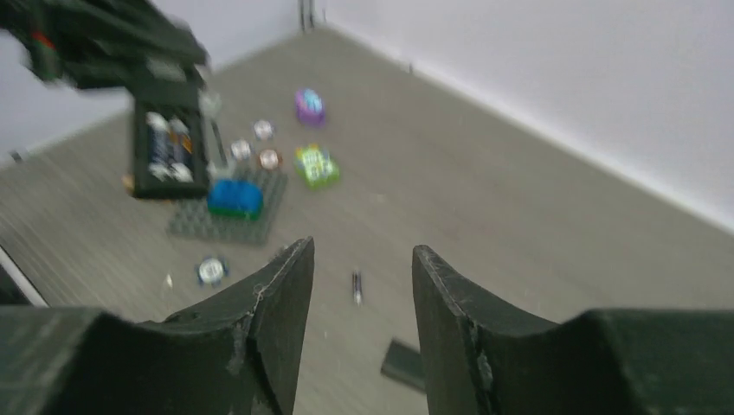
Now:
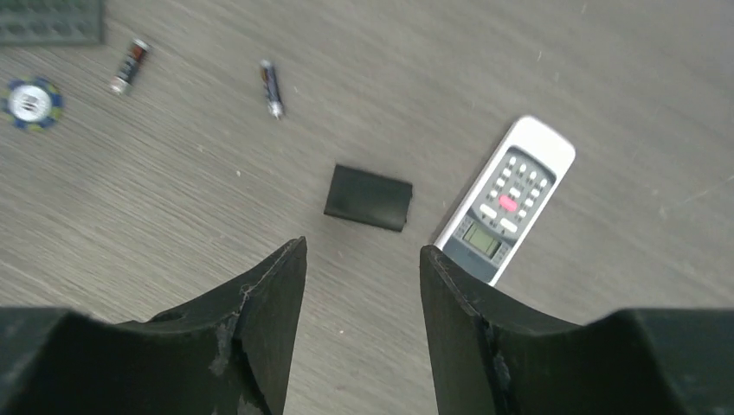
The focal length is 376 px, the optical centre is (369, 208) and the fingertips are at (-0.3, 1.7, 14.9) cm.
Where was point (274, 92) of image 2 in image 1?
[359, 289]
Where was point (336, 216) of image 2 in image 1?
[388, 376]
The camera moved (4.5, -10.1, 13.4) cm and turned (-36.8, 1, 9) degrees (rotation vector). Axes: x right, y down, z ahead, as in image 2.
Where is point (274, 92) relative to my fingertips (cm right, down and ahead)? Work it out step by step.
Same point in image 1: (359, 289)
Lens distortion: small
With the camera's turn undone = (359, 289) rotated by (36.8, -1, -9) degrees = (344, 38)
Parallax in x = 344 - 274 = 70 px
Pixels from centre = 344 - 369 = -25 px
Depth = (focal length * move right - pixels from centre * move ahead) / parallax = (376 * 4.5 - (-25) * 13.4) / 70 = (1692 - (-335)) / 70 = 2027 / 70 = 29.0 cm
Right of the camera = (x - centre x) * depth / focal length = (274 - 369) * 29.0 / 376 = -7.3 cm
Down from the camera = (y - centre y) * depth / focal length = (92 - 208) * 29.0 / 376 = -8.9 cm
Offset = (right, down, depth) - fingertips = (-7.3, -8.9, 29.0) - (-0.3, 1.7, 14.9) = (-7.0, -10.6, 14.1) cm
Between the fingers? no
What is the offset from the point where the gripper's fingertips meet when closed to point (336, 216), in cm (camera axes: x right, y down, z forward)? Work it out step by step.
Same point in image 1: (388, 376)
Lens distortion: small
With the camera's turn undone = (388, 376) rotated by (36.8, -1, -9) degrees = (386, 120)
Parallax in y = 120 - 216 = -96 px
Pixels from centre = 120 - 208 = -88 px
Depth = (focal length * move down - pixels from centre * move ahead) / parallax = (376 * (-10.1) - (-88) * 13.4) / (-96) = (-3797.6 - (-1179.2)) / (-96) = -2618.4 / (-96) = 27.3 cm
Right of the camera = (x - centre x) * depth / focal length = (336 - 369) * 27.3 / 376 = -2.4 cm
Down from the camera = (y - centre y) * depth / focal length = (216 - 208) * 27.3 / 376 = 0.6 cm
Offset = (right, down, depth) - fingertips = (-2.4, 0.6, 27.3) - (-0.3, 1.7, 14.9) = (-2.1, -1.1, 12.4) cm
Between the fingers? no
